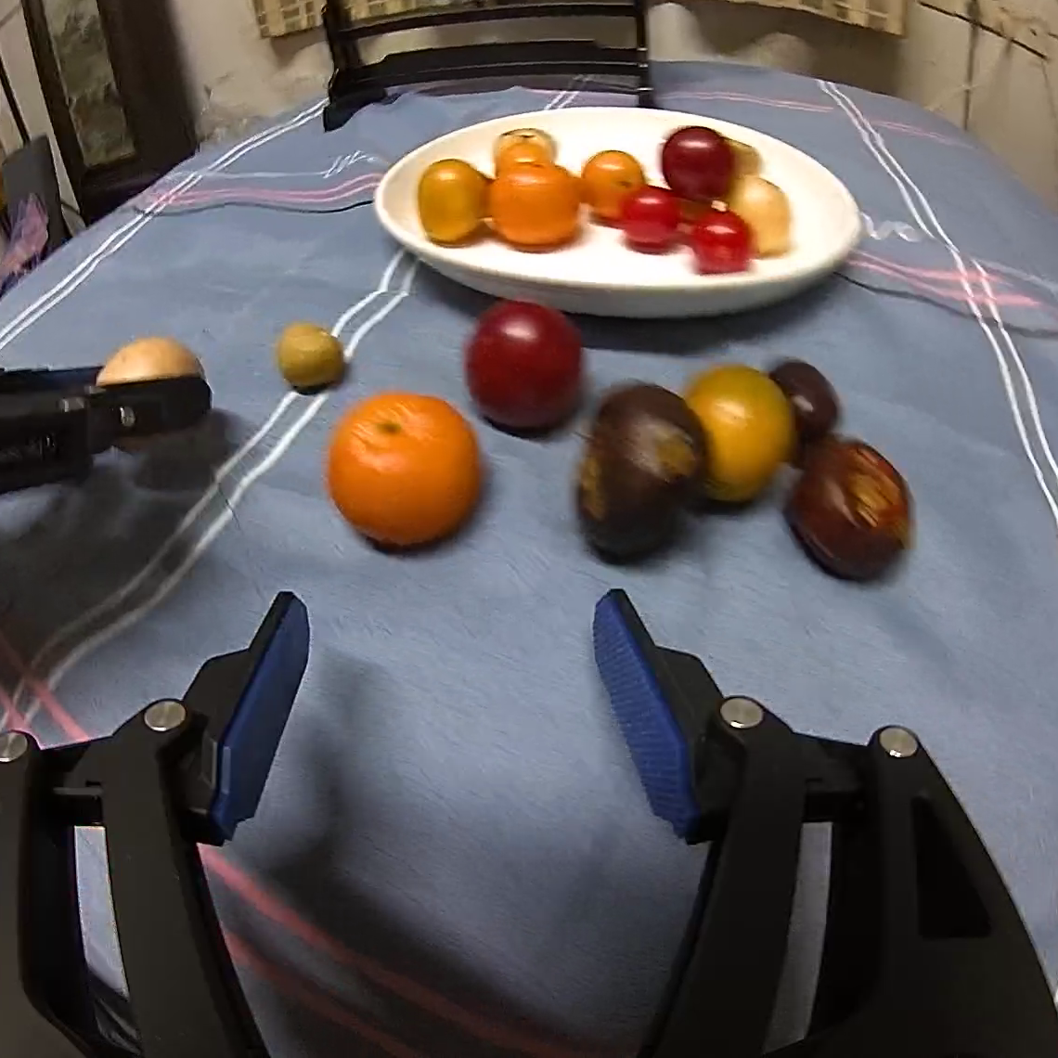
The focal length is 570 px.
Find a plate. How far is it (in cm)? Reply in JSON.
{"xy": [629, 130], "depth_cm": 33.6}
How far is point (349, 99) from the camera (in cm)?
56.1
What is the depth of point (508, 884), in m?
0.095
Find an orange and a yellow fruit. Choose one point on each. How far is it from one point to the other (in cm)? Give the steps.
Orange: pixel (403, 457), depth ≈ 14.7 cm
Yellow fruit: pixel (742, 410), depth ≈ 13.7 cm
Offset across the image ≈ 9.0 cm
Depth offset = 14.7 - 13.7 = 1.0 cm
Total distance = √(offset across the image² + depth offset²) = √(9.0² + 1.0²) = 9.1 cm
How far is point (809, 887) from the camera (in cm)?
8.0
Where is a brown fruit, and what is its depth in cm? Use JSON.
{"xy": [851, 502], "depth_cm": 12.5}
